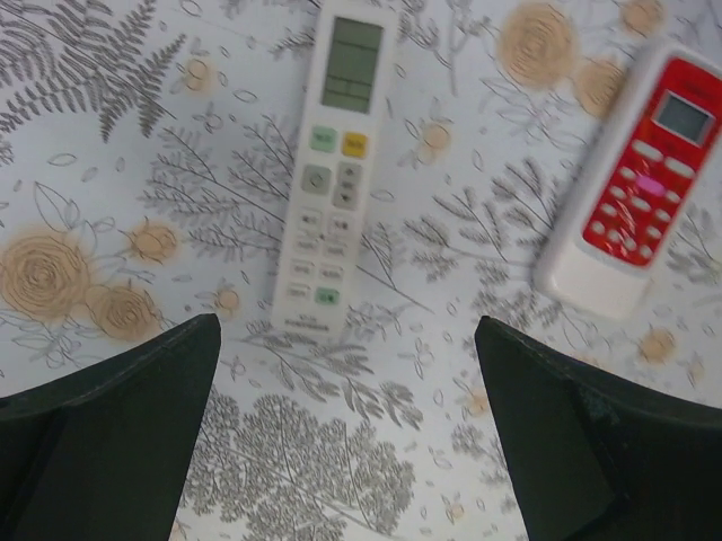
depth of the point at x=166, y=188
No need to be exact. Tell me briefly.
Maybe 21 centimeters.

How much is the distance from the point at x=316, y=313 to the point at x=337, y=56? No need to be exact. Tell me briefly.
Somewhere around 11 centimeters.

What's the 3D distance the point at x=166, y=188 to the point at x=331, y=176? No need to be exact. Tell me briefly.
Approximately 8 centimeters.

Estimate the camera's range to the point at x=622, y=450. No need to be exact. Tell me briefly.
Roughly 7 centimeters.

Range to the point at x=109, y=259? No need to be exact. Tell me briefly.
Close to 21 centimeters.

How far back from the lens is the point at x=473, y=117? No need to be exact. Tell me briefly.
22 centimeters.

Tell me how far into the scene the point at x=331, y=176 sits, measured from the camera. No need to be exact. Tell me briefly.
Roughly 20 centimeters from the viewpoint.

